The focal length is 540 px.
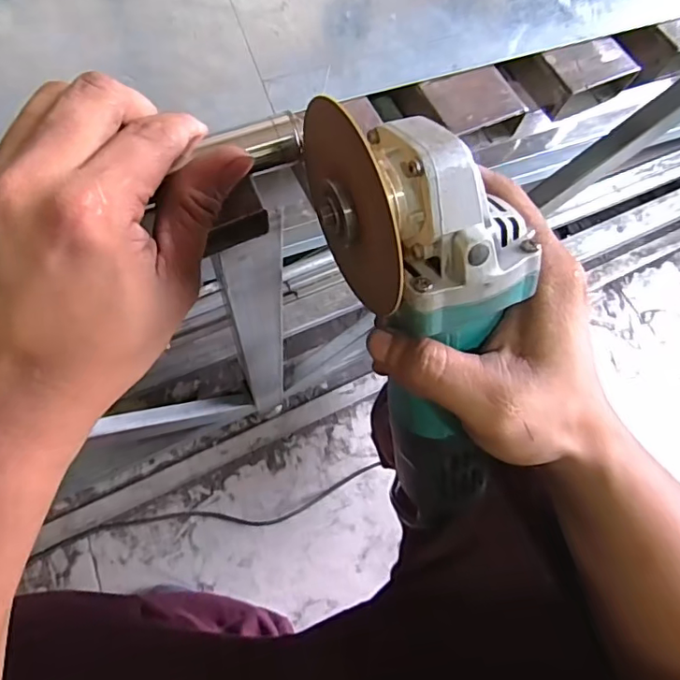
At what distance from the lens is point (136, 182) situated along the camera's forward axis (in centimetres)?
19.0

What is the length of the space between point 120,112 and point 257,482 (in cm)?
92.1

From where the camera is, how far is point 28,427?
0.641 feet

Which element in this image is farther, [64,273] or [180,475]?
[180,475]

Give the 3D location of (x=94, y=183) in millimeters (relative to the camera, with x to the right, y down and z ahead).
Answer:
(-87, -55, 176)

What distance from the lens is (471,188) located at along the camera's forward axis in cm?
20.6

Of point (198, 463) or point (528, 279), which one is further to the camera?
point (198, 463)

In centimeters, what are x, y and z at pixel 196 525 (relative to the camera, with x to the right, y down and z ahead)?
(-26.5, 32.7, 101.0)

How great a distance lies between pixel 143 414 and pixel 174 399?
36.3cm

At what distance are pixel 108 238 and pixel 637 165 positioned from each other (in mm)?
1192

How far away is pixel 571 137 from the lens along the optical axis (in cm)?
112.8

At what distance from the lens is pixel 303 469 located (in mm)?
1063

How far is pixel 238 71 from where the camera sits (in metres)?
0.270

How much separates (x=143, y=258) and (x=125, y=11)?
0.181m

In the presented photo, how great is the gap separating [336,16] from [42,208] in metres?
0.208

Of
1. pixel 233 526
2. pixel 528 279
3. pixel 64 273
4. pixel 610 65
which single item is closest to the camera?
pixel 64 273

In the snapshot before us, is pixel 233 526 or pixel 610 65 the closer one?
pixel 610 65

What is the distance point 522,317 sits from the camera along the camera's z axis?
25.6 cm

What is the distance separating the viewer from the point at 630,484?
11.36 inches

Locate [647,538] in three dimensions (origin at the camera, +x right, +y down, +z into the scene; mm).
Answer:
(151, 95, 299)

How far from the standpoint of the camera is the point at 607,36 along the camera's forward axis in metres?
0.300

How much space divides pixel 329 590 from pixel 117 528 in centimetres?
39.3

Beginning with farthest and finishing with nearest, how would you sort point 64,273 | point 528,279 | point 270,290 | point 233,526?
point 233,526
point 270,290
point 528,279
point 64,273
